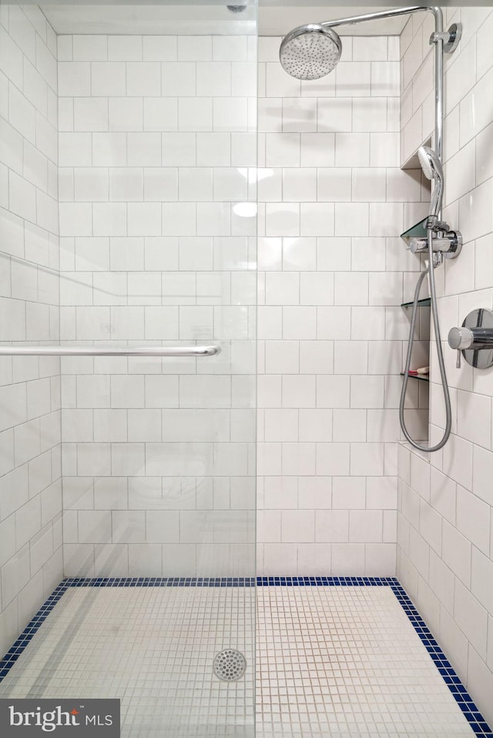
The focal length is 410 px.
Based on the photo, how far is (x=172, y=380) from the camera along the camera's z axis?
3.29 feet

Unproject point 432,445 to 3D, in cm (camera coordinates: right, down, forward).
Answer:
(73, 30, 163)

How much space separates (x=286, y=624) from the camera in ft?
5.35

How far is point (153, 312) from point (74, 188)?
13.2 inches

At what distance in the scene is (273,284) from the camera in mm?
1937

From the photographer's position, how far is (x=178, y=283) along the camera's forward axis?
98 cm

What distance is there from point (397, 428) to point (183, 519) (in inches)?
50.9

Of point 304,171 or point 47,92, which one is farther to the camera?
point 304,171

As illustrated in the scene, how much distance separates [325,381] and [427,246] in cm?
74

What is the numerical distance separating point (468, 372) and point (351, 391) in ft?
2.15

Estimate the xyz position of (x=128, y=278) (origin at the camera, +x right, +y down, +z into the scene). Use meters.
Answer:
(-0.28, -0.21, 0.98)

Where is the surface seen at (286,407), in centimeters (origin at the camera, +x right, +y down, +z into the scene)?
(19, 18, 196)

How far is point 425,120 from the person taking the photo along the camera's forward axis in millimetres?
1646

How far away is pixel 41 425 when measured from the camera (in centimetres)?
99

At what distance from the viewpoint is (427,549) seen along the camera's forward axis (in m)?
1.63

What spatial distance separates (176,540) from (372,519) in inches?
49.7

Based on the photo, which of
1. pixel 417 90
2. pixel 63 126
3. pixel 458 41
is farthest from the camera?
pixel 417 90

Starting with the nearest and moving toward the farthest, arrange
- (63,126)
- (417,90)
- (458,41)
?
(63,126), (458,41), (417,90)

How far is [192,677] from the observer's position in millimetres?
960

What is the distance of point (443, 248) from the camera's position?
1.44m

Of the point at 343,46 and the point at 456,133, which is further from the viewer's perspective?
the point at 343,46

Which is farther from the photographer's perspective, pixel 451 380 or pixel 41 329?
pixel 451 380

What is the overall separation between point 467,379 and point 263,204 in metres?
1.17
